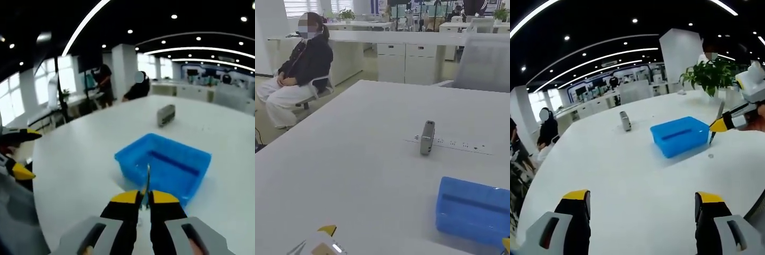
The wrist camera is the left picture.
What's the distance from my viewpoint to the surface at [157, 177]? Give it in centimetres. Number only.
21.7
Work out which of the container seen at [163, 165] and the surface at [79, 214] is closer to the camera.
surface at [79, 214]
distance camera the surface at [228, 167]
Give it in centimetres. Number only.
18.5
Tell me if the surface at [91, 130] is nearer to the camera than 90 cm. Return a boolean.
true
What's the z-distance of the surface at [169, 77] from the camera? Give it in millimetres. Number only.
4798
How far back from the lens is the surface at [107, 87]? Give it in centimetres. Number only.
234.2
